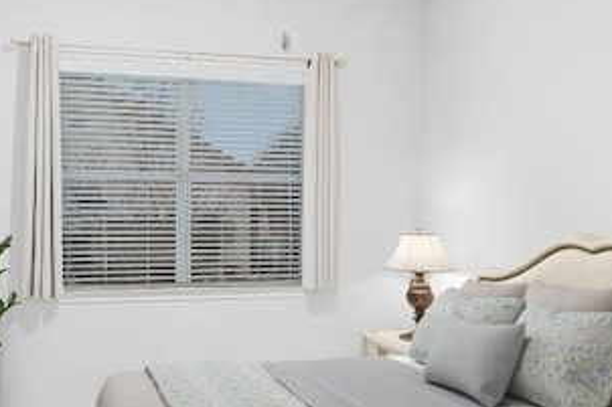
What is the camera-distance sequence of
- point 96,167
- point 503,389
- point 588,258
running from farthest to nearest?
point 96,167 > point 588,258 > point 503,389

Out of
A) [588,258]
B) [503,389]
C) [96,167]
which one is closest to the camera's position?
[503,389]

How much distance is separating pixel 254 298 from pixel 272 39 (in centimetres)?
177

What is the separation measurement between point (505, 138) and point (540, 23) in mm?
631

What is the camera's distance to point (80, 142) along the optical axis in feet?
12.6

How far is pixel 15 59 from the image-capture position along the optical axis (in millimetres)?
3643

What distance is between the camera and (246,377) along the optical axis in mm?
2614

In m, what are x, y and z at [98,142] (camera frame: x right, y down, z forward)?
(-1.37, -0.40, 3.90)

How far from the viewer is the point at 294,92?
178 inches

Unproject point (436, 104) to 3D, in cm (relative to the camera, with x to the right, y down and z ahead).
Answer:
(85, -66, 461)

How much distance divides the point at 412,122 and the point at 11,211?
288 centimetres

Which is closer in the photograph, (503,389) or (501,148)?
(503,389)

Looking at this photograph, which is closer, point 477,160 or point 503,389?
point 503,389

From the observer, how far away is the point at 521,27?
153 inches

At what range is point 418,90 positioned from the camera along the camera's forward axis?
15.7 feet

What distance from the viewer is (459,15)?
4437 mm

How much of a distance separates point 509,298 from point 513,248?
0.88 meters

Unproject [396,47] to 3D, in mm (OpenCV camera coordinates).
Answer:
(589, -1085, 4726)

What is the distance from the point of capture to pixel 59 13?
3.75 meters

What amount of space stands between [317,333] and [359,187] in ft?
3.56

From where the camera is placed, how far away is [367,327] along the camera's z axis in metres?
4.49

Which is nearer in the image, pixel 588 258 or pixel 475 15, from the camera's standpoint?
pixel 588 258

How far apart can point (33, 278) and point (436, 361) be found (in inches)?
93.8
